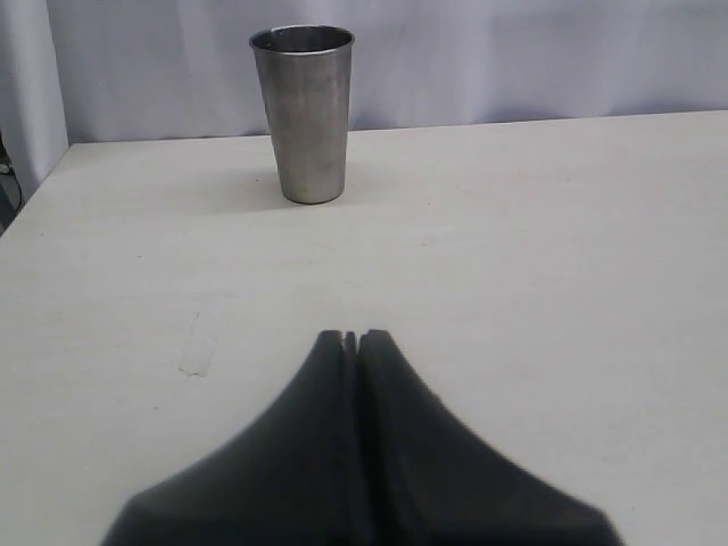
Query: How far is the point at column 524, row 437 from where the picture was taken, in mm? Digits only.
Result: 311
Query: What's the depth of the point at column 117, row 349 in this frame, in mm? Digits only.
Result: 371
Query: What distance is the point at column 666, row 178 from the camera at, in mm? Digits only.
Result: 557
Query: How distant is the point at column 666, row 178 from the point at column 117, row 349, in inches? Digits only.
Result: 20.3
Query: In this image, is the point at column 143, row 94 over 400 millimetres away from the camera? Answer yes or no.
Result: yes
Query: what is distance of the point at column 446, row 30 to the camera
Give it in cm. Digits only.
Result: 61.8
